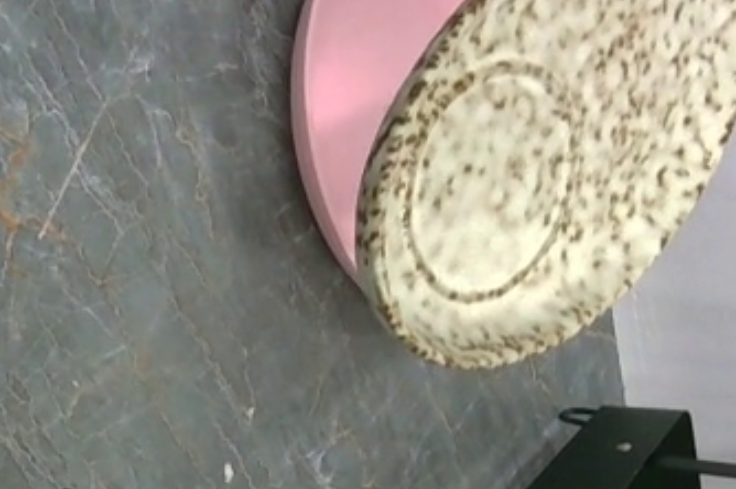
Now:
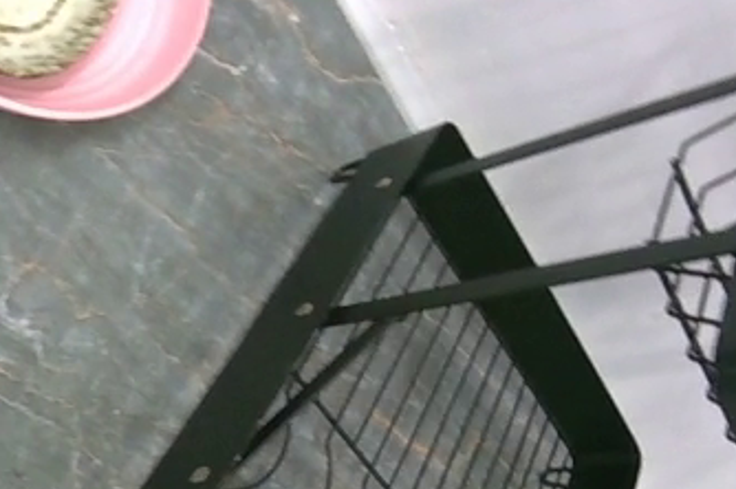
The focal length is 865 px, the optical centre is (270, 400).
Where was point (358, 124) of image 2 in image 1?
[590, 373]
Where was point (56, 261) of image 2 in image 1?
[363, 433]
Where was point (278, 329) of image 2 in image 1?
out of view
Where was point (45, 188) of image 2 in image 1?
[374, 370]
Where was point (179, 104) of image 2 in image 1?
hidden
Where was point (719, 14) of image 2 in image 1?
out of view
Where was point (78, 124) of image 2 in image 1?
hidden
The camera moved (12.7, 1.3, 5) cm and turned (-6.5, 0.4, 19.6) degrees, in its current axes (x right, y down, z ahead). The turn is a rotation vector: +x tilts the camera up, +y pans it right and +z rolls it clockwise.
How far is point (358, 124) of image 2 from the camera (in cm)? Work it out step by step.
Match in image 1: (590, 373)
Lens distortion: small
Without the rotation = (590, 373) rotated by (6.5, -0.4, -19.6) degrees = (544, 169)
Shift in x = 544 - 358 = 186 px
Pixels from centre = 544 - 270 = 274 px
Depth = (focal length * move right - pixels from centre * move ahead) / shift = (865 * 12.7 - 274 * 5) / 186 = (10985.5 - 1370) / 186 = 9615.5 / 186 = 51.7 cm
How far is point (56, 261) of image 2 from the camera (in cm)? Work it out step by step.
Match in image 1: (363, 433)
Lens distortion: small
Without the rotation = (363, 433) rotated by (6.5, -0.4, -19.6) degrees = (346, 304)
Shift in x = 346 - 56 = 290 px
Pixels from centre = 346 - 270 = 76 px
Depth = (focal length * move right - pixels from centre * move ahead) / shift = (865 * 12.7 - 76 * 5) / 290 = (10985.5 - 380) / 290 = 10605.5 / 290 = 36.6 cm
